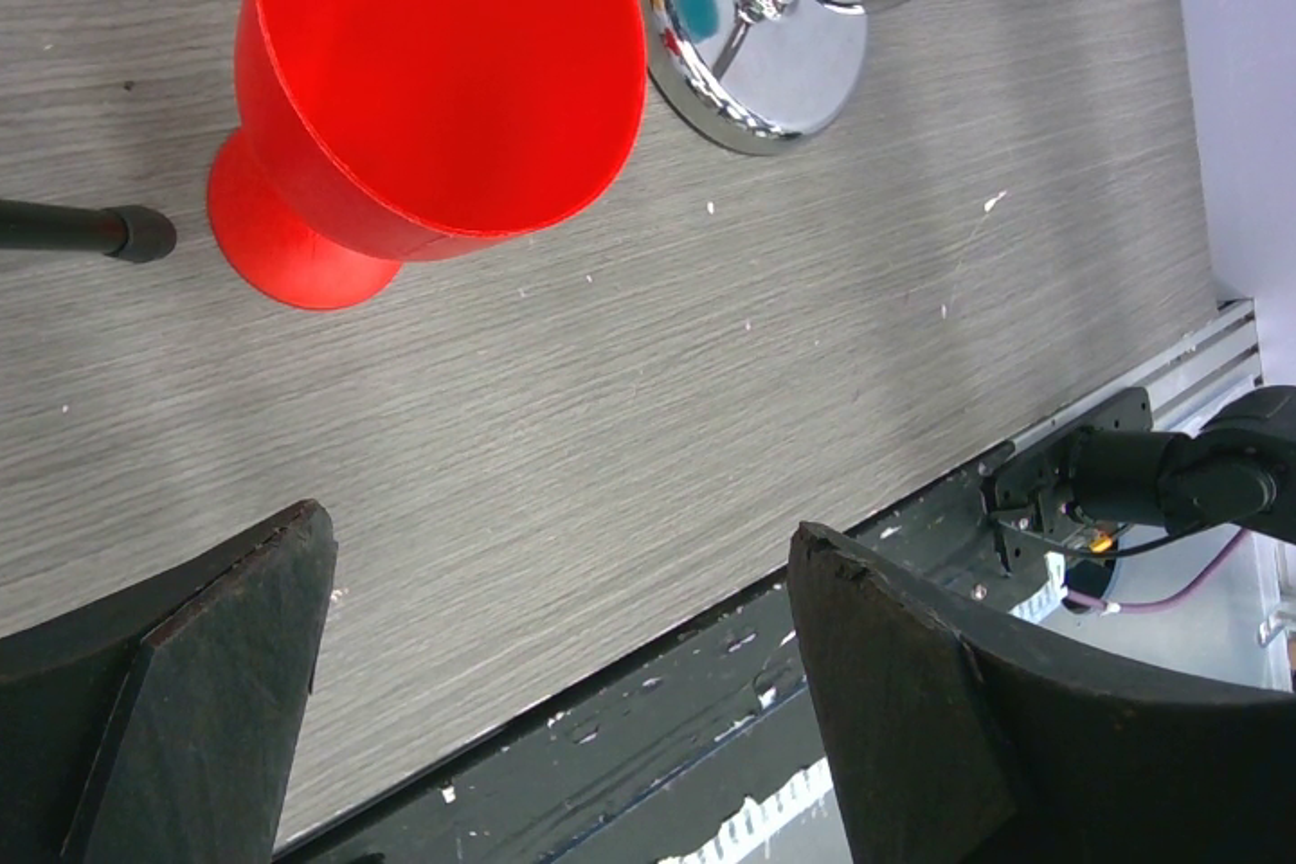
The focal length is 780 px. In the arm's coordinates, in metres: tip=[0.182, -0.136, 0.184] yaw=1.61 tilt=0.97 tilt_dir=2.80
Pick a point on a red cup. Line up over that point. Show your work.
Red cup: pixel (443, 116)
Spot straight below the gripper: (348, 481)
Error right in the picture: about 0.003 m
Error up in the picture: about 0.108 m
Picture right, in the arm's axes = (cos(yaw), sin(yaw)) = (cos(1.61), sin(1.61)) = (-0.039, 0.999)
Picture up, in the arm's axes = (-sin(yaw), cos(yaw)) = (-0.999, -0.039)
Move = error right * picture right + error up * picture up = 0.003 * (-0.039, 0.999) + 0.108 * (-0.999, -0.039) = (-0.108, -0.001) m
New position = tip + move = (0.182, -0.136) + (-0.108, -0.001) = (0.074, -0.137) m
Length of the move = sqrt((-0.108)^2 + (-0.001)^2) = 0.108 m
Lined up before moving (within 0.02 m)? 0.108 >= 0.02, so no
